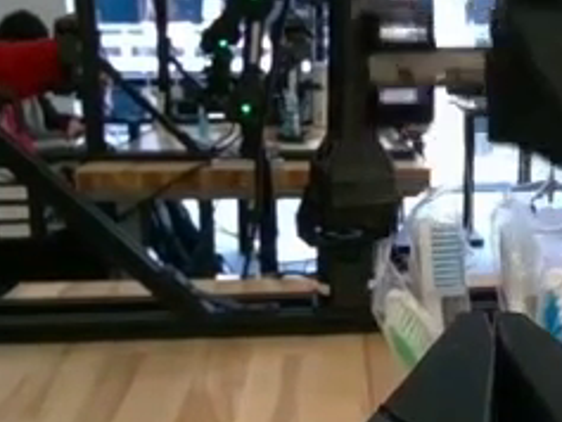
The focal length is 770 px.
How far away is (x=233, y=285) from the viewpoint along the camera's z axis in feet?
2.755

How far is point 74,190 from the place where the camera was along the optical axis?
71.7cm

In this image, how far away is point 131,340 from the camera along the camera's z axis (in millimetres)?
730

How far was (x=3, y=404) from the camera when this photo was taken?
612 millimetres

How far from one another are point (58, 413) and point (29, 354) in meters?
0.128

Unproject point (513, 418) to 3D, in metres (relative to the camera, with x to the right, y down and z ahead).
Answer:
(0.027, 0.024, 0.087)

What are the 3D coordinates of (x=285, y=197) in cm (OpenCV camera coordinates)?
(1.9, -2.9, 176.6)

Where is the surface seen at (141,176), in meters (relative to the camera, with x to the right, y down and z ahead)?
(-0.285, -0.073, 1.730)

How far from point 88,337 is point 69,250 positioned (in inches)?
47.76

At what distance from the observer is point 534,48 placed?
0.269m

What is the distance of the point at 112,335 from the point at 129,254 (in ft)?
0.251

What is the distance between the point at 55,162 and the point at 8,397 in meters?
1.305

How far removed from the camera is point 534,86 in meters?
0.266

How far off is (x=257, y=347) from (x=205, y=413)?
12.7cm

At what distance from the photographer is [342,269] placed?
70.9 centimetres

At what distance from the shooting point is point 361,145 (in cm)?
66.5

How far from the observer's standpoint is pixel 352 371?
2.084ft
